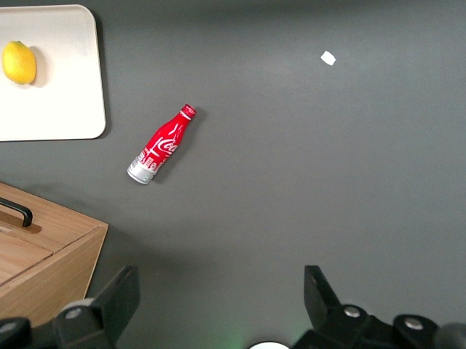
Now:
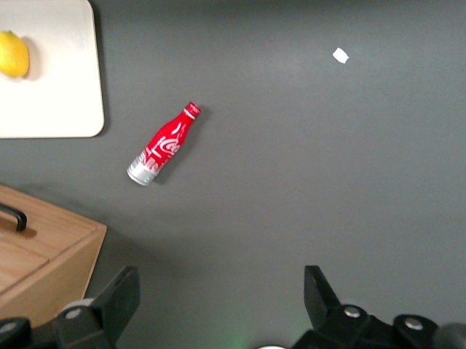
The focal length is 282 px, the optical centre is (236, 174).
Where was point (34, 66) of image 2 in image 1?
[41, 73]
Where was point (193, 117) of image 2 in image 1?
[189, 118]
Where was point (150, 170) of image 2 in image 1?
[149, 169]
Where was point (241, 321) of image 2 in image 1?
[238, 317]
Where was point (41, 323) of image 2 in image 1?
on the gripper
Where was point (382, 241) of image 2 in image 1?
[375, 236]
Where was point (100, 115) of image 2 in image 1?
[102, 118]
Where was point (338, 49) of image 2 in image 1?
[326, 52]
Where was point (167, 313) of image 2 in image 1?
[166, 309]
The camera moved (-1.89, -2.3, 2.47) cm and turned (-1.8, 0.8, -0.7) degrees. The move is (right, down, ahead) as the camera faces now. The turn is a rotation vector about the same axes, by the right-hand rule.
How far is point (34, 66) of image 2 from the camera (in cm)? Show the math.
Match in image 1: (41, 73)
Lens distortion: small
Corrected for the turn = (41, 73) rotated by (1.8, -0.8, 0.7) degrees = (34, 59)
Disparity in y = 59 - 66 = -7 px, too small to triangulate
Depth by eye ≈ 55.4 cm
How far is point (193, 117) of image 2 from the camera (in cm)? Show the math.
Match in image 1: (189, 118)
Lens distortion: small
Corrected for the turn = (189, 118) rotated by (1.8, -0.8, 0.7) degrees = (185, 108)
Disparity in y = 108 - 117 = -9 px, too small to triangulate
Depth by eye ≈ 54.1 cm
